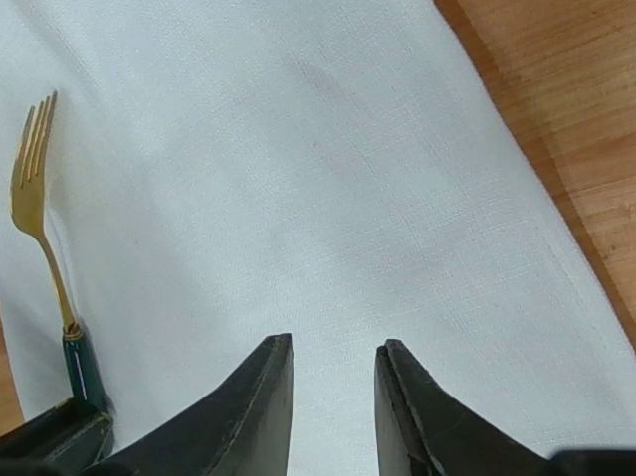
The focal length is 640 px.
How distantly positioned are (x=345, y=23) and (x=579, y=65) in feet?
0.215

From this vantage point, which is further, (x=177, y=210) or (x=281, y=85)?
(x=177, y=210)

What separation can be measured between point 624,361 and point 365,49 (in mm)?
124

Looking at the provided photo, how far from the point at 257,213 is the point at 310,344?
0.184ft

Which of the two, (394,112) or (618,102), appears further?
(394,112)

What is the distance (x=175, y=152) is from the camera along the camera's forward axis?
0.234 metres

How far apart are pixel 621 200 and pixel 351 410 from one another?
132 mm

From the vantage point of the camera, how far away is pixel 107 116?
241 mm

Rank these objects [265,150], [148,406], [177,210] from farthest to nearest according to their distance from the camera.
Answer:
[148,406]
[177,210]
[265,150]

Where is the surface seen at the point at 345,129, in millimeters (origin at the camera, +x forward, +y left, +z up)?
(202, -9, 34)

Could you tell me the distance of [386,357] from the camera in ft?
0.415

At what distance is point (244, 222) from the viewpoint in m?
0.235

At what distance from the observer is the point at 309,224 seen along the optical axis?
224 millimetres

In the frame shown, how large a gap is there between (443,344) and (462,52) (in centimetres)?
9.9

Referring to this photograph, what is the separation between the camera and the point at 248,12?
199 millimetres

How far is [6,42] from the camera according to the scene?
23.8 cm

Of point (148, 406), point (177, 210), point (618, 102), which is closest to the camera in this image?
point (618, 102)

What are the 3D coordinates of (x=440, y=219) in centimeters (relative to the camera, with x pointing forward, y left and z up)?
(20.2, -3.9, 0.6)

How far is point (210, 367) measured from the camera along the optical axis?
0.278 metres

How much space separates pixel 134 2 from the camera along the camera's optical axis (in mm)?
215

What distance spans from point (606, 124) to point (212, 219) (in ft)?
0.452

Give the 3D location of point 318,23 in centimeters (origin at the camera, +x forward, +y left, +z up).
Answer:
(19.2, 0.0, 6.3)
